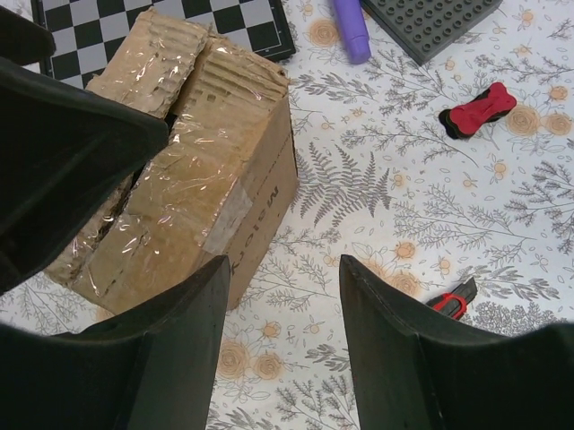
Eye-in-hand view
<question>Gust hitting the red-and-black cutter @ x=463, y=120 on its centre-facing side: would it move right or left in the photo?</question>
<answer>right</answer>
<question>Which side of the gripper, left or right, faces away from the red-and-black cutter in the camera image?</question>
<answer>left</answer>
